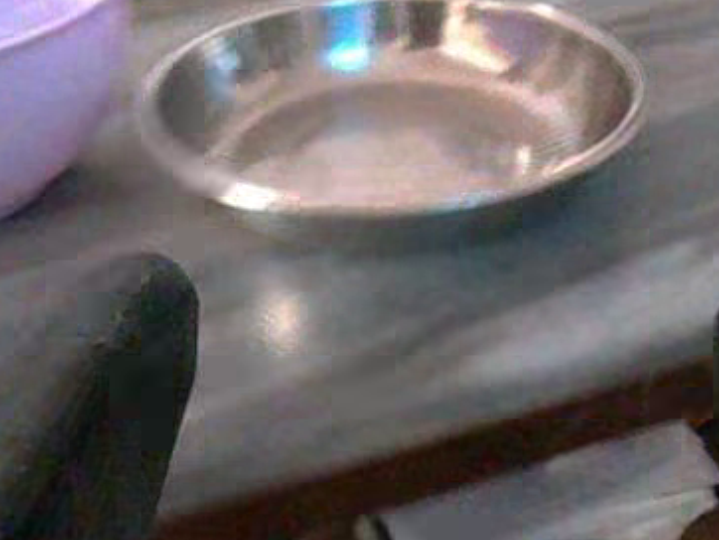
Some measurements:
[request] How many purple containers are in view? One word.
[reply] One
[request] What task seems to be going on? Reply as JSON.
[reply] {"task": "possibly reaching for or placing something near a shiny metal dish"}
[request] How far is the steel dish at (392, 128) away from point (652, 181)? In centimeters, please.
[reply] about 8.8 cm
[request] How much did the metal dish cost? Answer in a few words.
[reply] Can't tell from the photo.
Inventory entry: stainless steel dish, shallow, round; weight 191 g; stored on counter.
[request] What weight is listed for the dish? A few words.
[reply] 191 g
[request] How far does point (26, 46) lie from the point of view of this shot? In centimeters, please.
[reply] about 20.0 cm
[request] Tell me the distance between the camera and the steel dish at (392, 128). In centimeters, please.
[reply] about 27.8 cm
